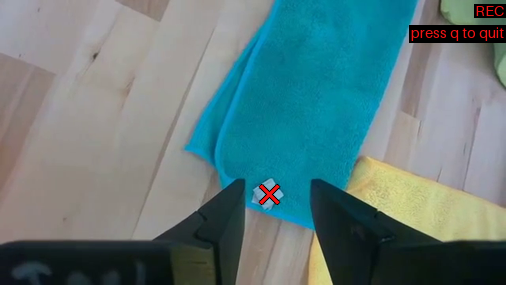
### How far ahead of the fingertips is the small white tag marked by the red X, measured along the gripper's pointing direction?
4.2 inches.

